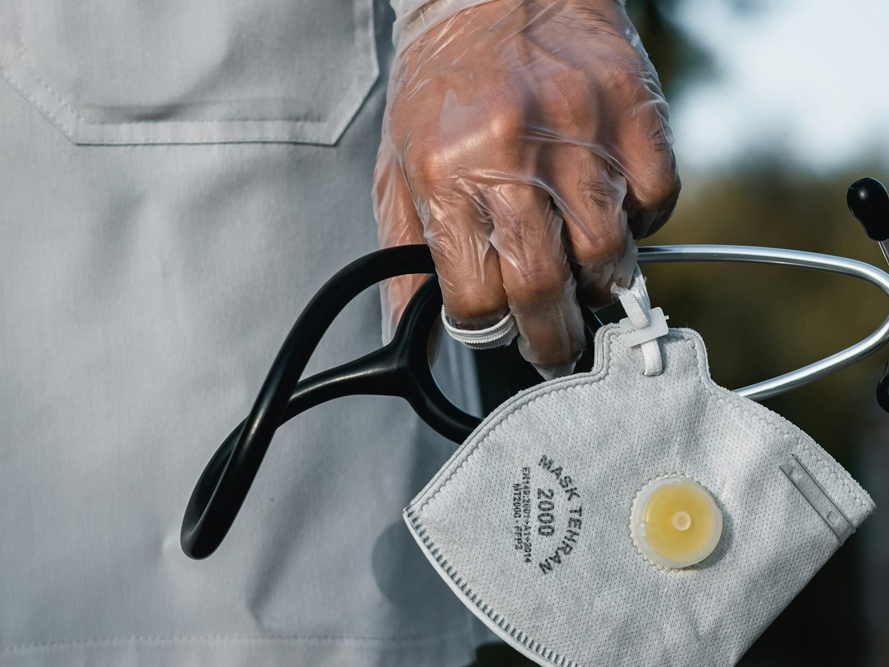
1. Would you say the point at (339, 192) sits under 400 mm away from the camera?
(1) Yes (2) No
2
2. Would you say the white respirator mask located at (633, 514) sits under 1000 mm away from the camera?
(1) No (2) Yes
2
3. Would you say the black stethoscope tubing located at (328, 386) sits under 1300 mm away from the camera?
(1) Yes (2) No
1
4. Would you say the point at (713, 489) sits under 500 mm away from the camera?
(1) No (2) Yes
1
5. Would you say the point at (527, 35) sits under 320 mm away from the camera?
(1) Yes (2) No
2
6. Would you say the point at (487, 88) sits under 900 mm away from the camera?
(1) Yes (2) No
1
